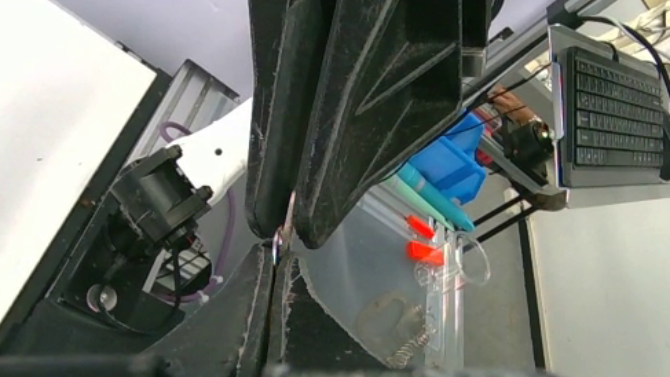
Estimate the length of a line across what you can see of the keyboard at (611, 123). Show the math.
True span ~ 14.4 cm
Edges: (611, 61), (611, 185)
Span in pixels = 185 - 61 = 124 px
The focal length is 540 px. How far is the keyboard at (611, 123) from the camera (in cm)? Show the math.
Distance from the camera = focal length * true span / span in pixels = 540 * 14.4 / 124 = 62.7 cm
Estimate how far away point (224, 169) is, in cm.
49.8
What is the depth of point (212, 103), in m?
0.78
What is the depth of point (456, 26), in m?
0.16
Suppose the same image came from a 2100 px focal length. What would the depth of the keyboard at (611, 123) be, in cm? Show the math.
Distance from the camera = focal length * true span / span in pixels = 2100 * 14.4 / 124 = 243.9 cm
